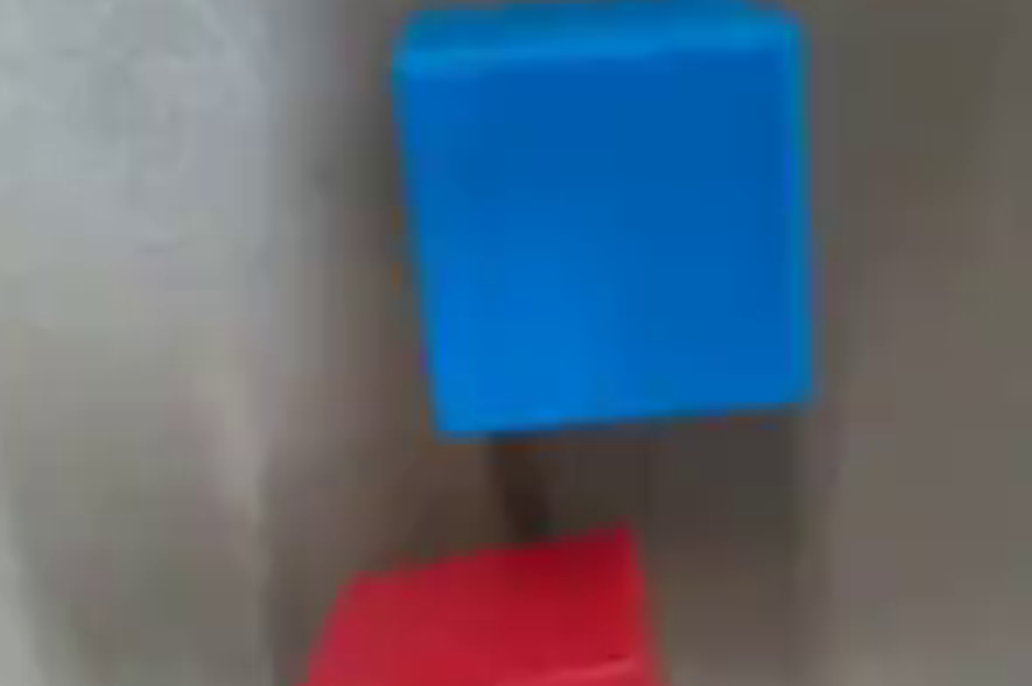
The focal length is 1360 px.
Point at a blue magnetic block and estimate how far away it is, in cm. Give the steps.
Location: (603, 148)
Edge pixels: (415, 227), (805, 192)
Size in the image = sqrt((805 - 415)^2 + (227 - 192)^2) = 392 px
Actual size ≈ 3.4 cm
Distance = focal length * actual size / size in the image = 1360 * 3.4 / 392 = 11.8 cm
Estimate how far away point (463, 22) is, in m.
0.13
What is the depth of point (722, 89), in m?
0.12
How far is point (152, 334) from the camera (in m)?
0.15
